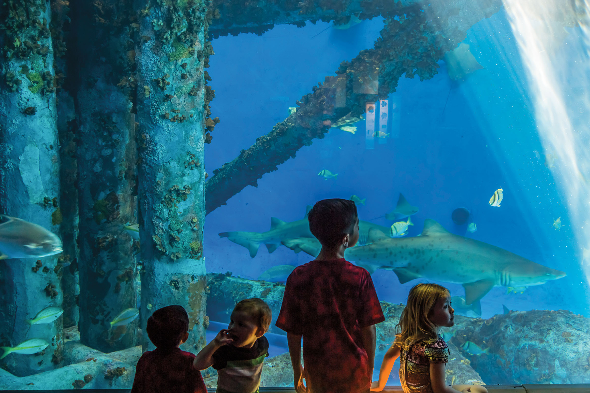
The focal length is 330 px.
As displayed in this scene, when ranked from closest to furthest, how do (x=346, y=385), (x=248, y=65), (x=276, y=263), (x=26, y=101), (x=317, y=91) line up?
(x=346, y=385) < (x=26, y=101) < (x=317, y=91) < (x=276, y=263) < (x=248, y=65)

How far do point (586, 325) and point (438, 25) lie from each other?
499 centimetres

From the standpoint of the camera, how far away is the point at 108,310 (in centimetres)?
395

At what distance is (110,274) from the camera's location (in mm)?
3971

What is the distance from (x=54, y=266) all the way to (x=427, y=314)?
3883 millimetres

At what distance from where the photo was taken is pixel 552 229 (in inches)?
886

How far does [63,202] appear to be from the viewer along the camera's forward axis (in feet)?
13.3

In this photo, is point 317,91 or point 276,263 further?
point 276,263

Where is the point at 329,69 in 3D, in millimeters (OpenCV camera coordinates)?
(2518, -9229, 23625)

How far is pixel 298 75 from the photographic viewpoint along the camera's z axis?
82.2ft

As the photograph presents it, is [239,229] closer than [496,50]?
No

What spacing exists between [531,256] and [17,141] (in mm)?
25029

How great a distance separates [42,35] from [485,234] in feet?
74.2

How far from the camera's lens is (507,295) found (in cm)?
1448

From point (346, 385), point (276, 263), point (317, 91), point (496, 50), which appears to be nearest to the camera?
point (346, 385)

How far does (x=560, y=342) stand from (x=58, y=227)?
259 inches

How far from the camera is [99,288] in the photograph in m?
3.93

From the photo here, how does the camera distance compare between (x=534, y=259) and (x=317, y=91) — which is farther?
(x=534, y=259)

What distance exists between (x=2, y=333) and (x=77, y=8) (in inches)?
149

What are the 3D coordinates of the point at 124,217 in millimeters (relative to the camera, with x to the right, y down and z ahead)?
(-2119, 268, 4062)

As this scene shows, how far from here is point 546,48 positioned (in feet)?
34.8

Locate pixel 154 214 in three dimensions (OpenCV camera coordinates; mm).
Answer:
(-1526, 196, 3531)

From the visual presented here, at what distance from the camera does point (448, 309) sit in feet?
4.93
